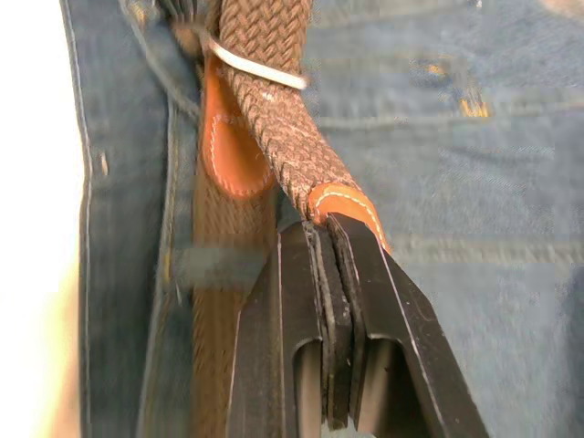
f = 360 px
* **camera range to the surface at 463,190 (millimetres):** 198
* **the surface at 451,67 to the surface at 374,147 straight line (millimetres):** 80
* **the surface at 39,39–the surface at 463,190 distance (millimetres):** 237
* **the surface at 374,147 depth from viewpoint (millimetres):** 195
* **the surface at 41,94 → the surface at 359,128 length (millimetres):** 162
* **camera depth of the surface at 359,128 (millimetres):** 196
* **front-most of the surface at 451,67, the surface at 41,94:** surface at 41,94
